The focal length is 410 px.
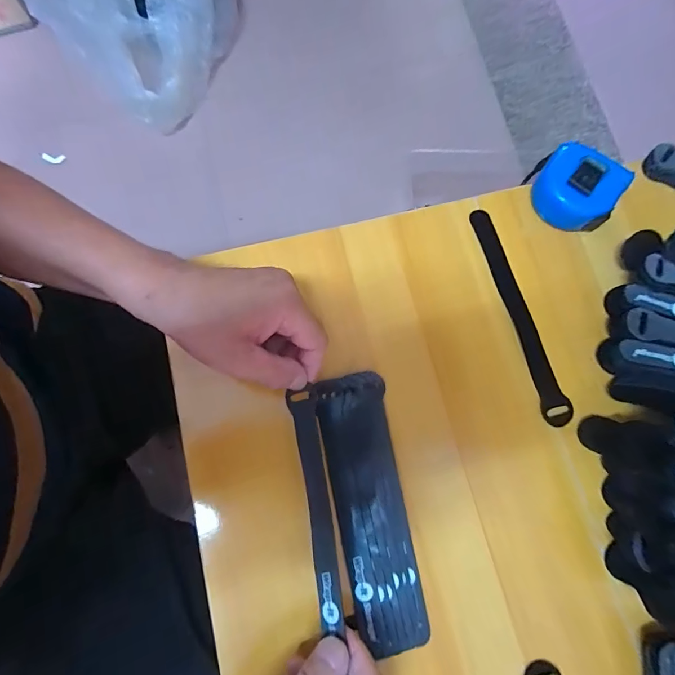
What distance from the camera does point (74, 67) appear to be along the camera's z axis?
925mm

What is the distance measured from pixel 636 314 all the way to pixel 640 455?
11.3 centimetres

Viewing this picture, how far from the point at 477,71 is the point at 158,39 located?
77.2 centimetres

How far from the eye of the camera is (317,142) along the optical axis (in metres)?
1.121

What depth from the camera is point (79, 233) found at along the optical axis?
27.8 cm

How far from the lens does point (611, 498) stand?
31.8 centimetres

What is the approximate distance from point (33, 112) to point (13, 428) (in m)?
1.007

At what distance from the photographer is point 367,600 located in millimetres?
301

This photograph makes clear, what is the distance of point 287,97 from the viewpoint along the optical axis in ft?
3.624

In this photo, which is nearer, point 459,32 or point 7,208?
point 7,208

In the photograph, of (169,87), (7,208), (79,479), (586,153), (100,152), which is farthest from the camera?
(100,152)

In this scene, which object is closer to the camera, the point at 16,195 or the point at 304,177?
the point at 16,195

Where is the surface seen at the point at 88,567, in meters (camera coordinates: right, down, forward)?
(-0.243, 0.225, 0.402)

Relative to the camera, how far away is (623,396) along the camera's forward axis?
1.110 feet

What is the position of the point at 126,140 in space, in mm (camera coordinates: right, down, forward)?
(-505, -471, 983)

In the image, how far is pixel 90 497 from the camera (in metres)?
0.437

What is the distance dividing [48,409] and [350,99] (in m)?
1.059

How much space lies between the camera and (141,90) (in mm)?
879

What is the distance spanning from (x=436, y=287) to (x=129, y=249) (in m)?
0.238

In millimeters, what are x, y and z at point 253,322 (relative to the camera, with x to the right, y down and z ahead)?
(-55, -10, 271)

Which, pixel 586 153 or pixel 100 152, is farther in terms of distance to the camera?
pixel 100 152

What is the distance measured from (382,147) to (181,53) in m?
0.524

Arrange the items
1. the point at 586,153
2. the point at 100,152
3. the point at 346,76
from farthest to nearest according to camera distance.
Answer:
1. the point at 346,76
2. the point at 100,152
3. the point at 586,153
